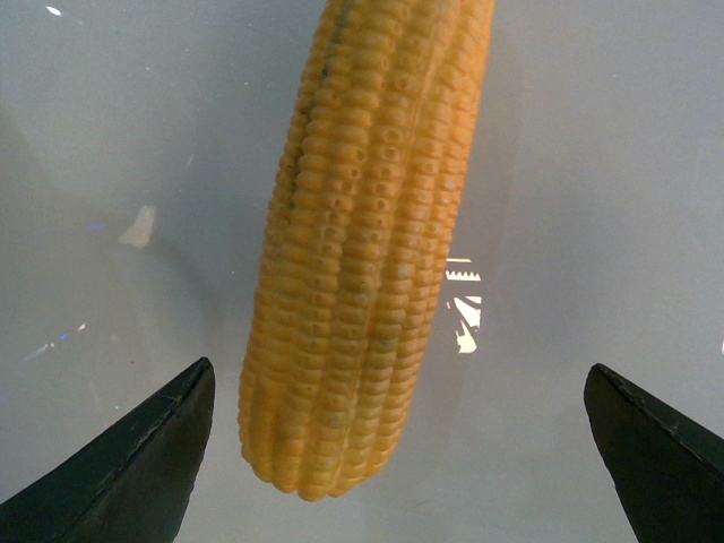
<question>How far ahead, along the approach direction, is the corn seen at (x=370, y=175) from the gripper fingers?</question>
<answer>2.0 centimetres in the pointing direction.</answer>
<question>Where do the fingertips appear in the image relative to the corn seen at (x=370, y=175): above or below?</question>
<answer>In the image, the fingertips are below the corn seen at (x=370, y=175).</answer>
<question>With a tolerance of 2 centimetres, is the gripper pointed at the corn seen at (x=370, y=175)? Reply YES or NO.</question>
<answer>NO</answer>
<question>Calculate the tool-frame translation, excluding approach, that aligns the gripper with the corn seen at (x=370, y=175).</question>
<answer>Move the gripper 0.6 centimetres left and 4.0 centimetres up.</answer>
